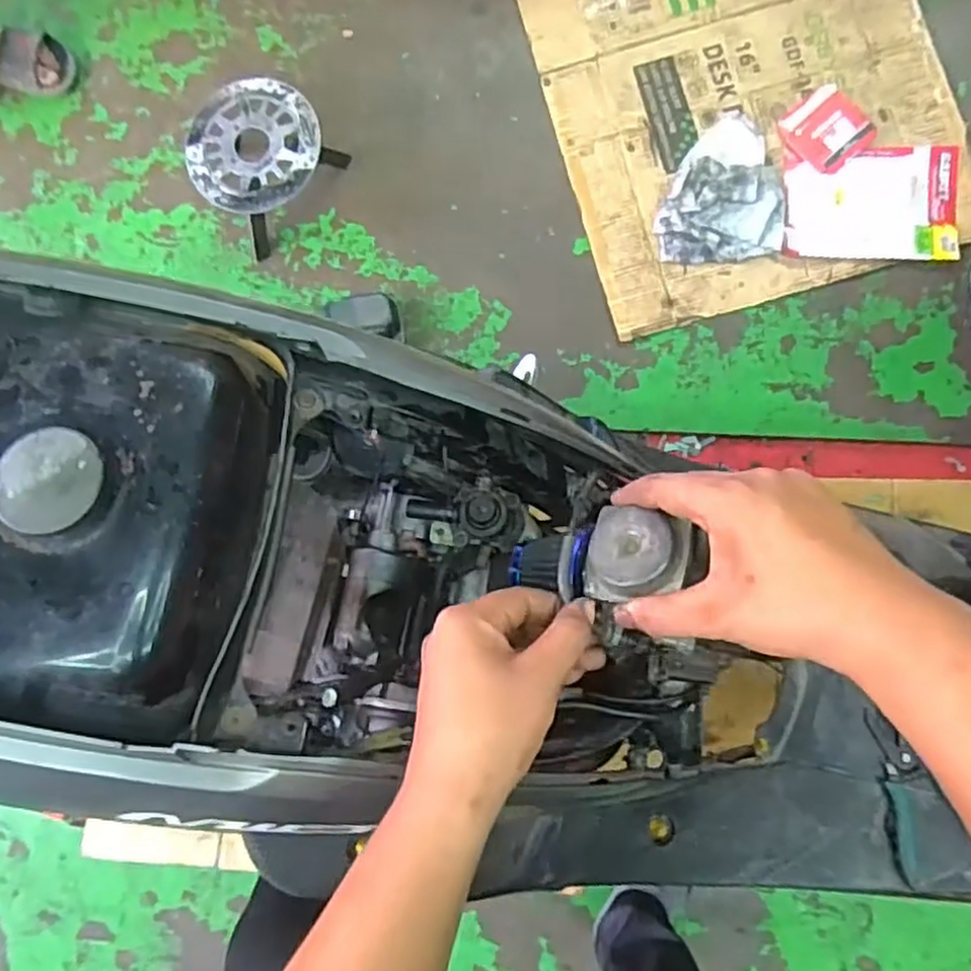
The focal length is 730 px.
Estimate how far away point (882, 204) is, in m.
1.165
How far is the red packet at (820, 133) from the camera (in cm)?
118.8
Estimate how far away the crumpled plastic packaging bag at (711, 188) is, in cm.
118.1
